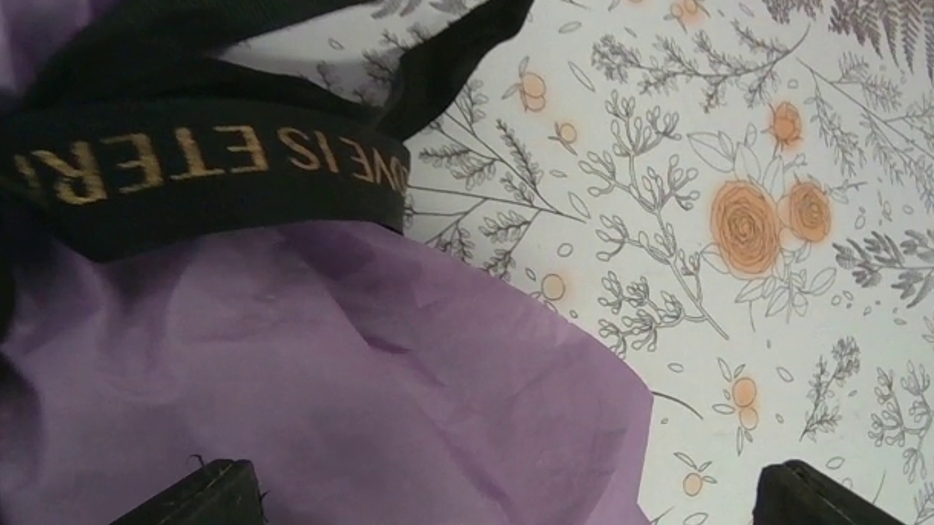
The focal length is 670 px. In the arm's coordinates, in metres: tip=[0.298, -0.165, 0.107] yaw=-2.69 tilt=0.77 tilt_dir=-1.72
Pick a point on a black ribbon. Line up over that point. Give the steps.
Black ribbon: pixel (230, 167)
Spot straight below the gripper: (438, 472)
Error right in the image ≈ -0.037 m
Error up in the image ≈ 0.051 m
Image right, in the arm's axes = (cos(yaw), sin(yaw)) = (cos(-2.69), sin(-2.69)) = (-0.900, -0.436)
Image up, in the arm's axes = (-sin(yaw), cos(yaw)) = (0.436, -0.900)
Move = error right · image right + error up · image up = -0.037 · (-0.900, -0.436) + 0.051 · (0.436, -0.900) = (0.056, -0.030) m
New position = tip + move = (0.298, -0.165) + (0.056, -0.030) = (0.354, -0.195) m
Length of the move = √(0.056² + (-0.030)²) = 0.064 m
Lined up before moving (within 0.02 m)? 0.064 ≥ 0.02, so no
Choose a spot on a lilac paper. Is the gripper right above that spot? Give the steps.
Lilac paper: pixel (354, 352)
Spot straight below the gripper: (438, 472)
Error right in the image ≈ -0.014 m
Error up in the image ≈ 0.021 m
Image right, in the arm's axes = (cos(yaw), sin(yaw)) = (cos(-2.69), sin(-2.69)) = (-0.900, -0.436)
Image up, in the arm's axes = (-sin(yaw), cos(yaw)) = (0.436, -0.900)
Move = error right · image right + error up · image up = -0.014 · (-0.900, -0.436) + 0.021 · (0.436, -0.900) = (0.022, -0.013) m
New position = tip + move = (0.298, -0.165) + (0.022, -0.013) = (0.320, -0.178) m
Length of the move = √(0.022² + (-0.013)²) = 0.026 m
Lined up (within 0.02 m)? 0.026 ≥ 0.02, so no
